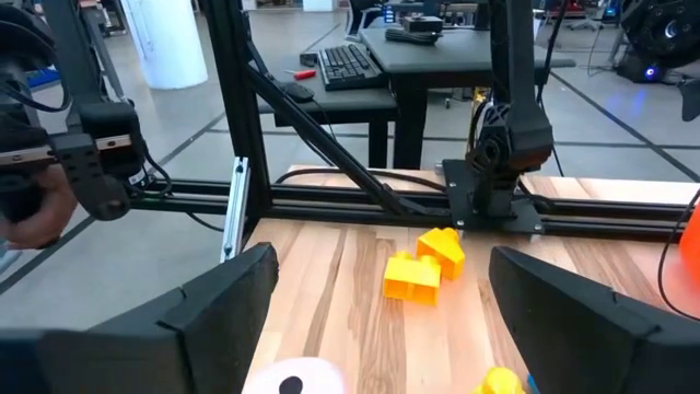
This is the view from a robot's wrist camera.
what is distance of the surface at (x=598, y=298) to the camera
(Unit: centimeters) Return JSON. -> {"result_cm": 7.1}
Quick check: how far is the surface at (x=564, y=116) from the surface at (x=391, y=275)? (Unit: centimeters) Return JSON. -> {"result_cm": 349.9}
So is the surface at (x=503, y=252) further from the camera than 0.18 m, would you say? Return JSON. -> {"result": false}
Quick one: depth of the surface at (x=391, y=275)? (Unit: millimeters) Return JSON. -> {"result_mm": 416}
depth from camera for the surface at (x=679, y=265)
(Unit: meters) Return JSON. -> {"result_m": 0.459}
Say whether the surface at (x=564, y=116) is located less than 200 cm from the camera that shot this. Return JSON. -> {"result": false}
